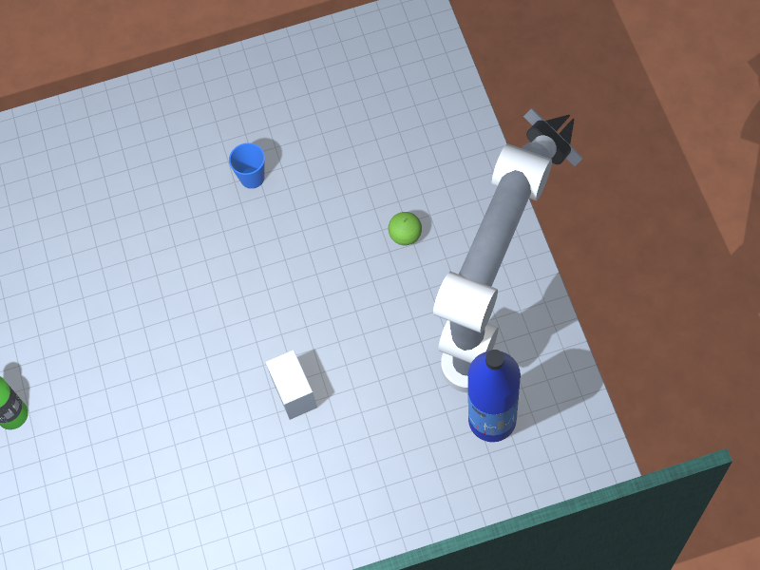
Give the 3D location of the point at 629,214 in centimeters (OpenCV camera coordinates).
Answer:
(62.3, -17.7, 356.8)

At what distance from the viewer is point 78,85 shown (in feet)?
12.525

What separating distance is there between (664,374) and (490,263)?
116.9 cm

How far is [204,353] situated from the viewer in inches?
106.03

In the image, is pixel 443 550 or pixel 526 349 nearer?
pixel 443 550

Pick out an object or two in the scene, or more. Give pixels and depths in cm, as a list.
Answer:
- bottle [493, 395]: 237.2 cm

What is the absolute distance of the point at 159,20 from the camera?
3.888 meters

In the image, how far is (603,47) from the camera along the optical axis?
376.9 cm

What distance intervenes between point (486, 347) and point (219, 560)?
60.7 centimetres

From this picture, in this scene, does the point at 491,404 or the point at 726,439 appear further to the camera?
the point at 726,439

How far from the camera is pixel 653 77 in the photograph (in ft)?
12.218

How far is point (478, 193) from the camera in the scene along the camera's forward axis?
2797mm

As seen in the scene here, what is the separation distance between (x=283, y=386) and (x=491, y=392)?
1.339 ft

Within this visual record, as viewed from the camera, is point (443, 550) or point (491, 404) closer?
point (443, 550)

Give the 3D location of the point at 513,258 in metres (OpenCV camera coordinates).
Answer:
(0.256, -0.050, 2.735)

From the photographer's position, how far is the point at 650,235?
3.541m

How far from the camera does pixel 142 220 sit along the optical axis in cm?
281.6

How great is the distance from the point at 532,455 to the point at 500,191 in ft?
1.605
